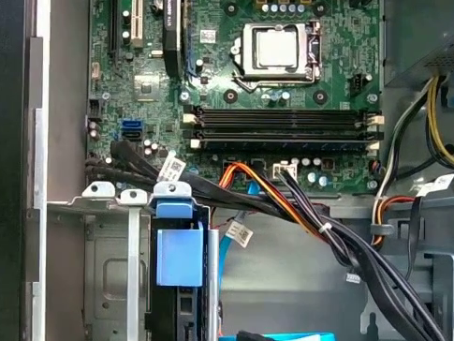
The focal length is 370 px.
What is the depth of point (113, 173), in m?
0.261
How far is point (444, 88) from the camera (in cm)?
31.3
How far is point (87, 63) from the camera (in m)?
0.312
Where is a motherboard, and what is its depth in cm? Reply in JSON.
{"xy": [264, 81], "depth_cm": 30.6}
